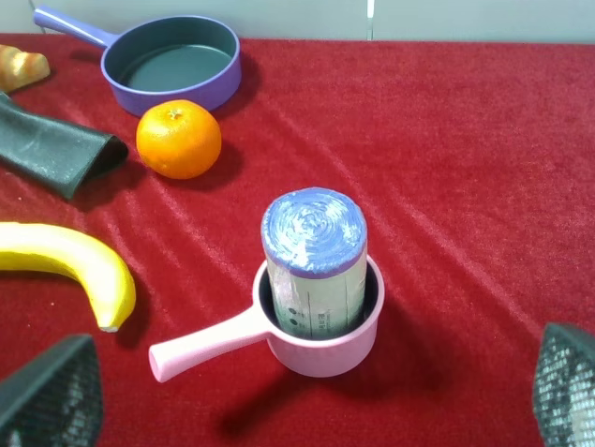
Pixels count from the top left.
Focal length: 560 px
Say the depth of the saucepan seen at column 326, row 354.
35.6 centimetres.

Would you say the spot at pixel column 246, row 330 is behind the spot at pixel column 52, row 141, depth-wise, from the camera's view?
No.

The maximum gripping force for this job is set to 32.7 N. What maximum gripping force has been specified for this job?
32.7 N

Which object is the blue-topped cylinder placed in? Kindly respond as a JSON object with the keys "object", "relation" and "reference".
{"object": "blue-topped cylinder", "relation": "in", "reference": "pink pan"}

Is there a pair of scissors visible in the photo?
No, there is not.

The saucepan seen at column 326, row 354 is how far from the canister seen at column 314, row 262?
7.6 centimetres.

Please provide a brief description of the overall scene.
Several objects, including toy-like cookware, a banana and an orange fruit, are arranged on a red cloth surface. A cylindrical container with a blue top stands in a pink pan near the centre. Blurred, dark grey gripper fingers are visible at the lower left and right edges.

